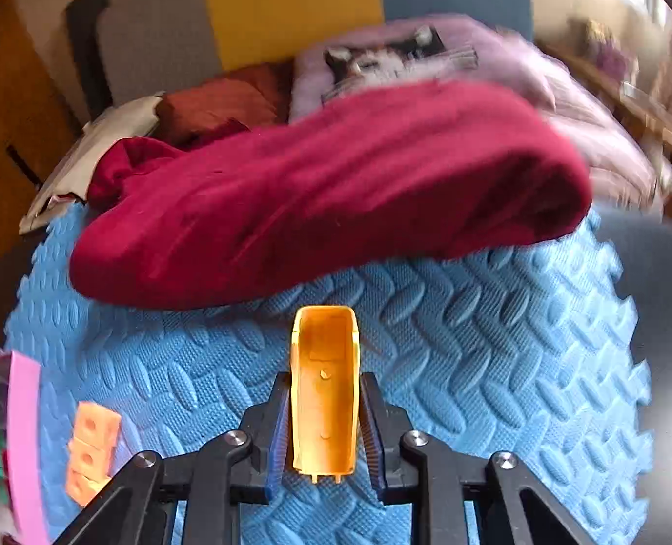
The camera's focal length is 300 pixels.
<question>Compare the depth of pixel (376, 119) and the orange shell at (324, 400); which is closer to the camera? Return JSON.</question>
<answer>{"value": "orange shell at (324, 400)"}</answer>
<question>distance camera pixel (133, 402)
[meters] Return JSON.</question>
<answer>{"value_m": 0.124}</answer>
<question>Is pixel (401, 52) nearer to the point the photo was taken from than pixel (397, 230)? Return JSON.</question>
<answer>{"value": false}</answer>
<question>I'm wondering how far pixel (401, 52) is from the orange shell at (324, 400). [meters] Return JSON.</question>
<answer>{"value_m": 0.503}</answer>
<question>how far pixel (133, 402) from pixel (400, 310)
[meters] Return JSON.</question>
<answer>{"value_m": 0.150}</answer>
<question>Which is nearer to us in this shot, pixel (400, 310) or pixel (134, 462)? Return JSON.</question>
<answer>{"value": "pixel (134, 462)"}</answer>
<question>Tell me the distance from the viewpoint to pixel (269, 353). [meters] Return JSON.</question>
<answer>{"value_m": 0.135}</answer>
